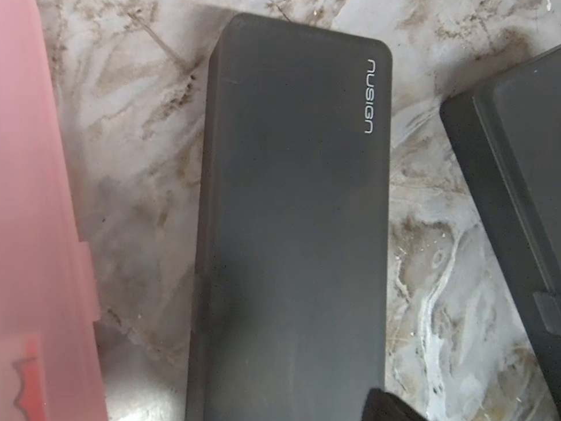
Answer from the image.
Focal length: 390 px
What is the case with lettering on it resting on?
A marbled surface
Where along the depth axis is the straight black case at (288, 256), counting from the camera? Answer in a sentence.
I'd say 14.0 cm.
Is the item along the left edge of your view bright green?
No, it's pink.
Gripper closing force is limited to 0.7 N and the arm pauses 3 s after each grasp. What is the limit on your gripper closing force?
0.7 N
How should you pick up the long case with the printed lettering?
Grip it gently across its narrow width so the plastic isn't squeezed too hard.
I'd like to know the distance between pixel (57, 19) and the straight black case at (288, 256). Tell me briefly.
About 11.9 cm.
